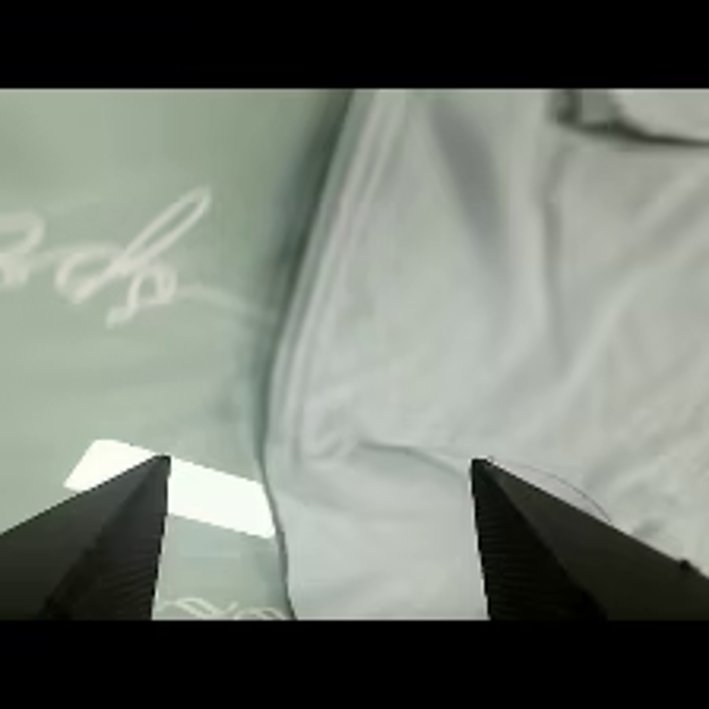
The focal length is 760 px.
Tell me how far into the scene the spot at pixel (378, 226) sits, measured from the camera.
23.0cm.
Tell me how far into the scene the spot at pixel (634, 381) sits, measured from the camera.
33.1cm.
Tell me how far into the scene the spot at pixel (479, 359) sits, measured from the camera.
27.9cm.
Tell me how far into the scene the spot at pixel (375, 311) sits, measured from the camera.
24.7cm.
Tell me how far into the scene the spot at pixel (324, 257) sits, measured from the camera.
22.7cm.
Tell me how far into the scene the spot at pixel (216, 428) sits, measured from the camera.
24.7cm.
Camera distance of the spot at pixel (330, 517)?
29.3cm.
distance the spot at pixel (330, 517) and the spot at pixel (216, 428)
7.0cm.
